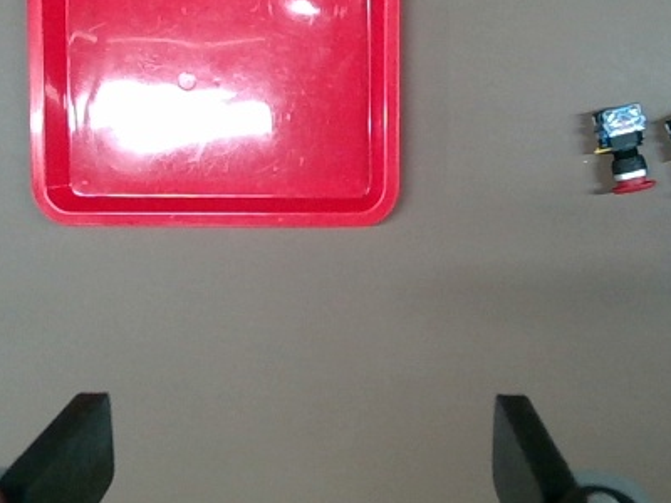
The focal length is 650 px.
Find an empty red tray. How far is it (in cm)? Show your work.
Location: (215, 76)
Edges: (29, 77), (400, 77)
Size in pixels = 400 − 29 = 371 px
Actual size ≈ 33.3 cm
Depth = focal length × actual size / size in pixels = 650 × 33.3 / 371 = 58.3 cm
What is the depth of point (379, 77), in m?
0.586
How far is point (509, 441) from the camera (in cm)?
13.5
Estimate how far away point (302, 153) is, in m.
0.609
